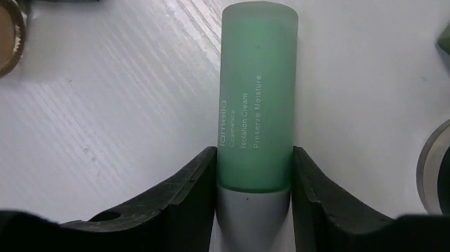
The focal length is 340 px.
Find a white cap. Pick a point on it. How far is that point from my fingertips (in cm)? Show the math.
Where the fingertips would meet: pixel (253, 155), depth ≈ 14.9 cm
White cap: pixel (251, 218), depth ≈ 12.9 cm
Forward = object depth - fingertip depth = 12.9 - 14.9 = -2.0 cm
Right of the fingertips ≈ 0.0 cm
Down from the fingertips ≈ 2.1 cm
Total distance = √(forward² + right² + down²) = √((-2.0)² + 0.0² + 2.1²) = 2.9 cm
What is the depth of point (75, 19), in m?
0.149
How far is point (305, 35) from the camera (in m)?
0.157
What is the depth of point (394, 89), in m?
0.162
